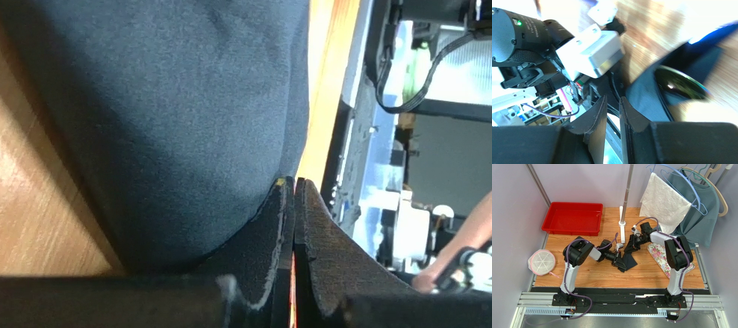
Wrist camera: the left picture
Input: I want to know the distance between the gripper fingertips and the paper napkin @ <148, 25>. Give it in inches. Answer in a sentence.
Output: Measured from the fingertips, the paper napkin @ <148, 25> is 3.6 in away.
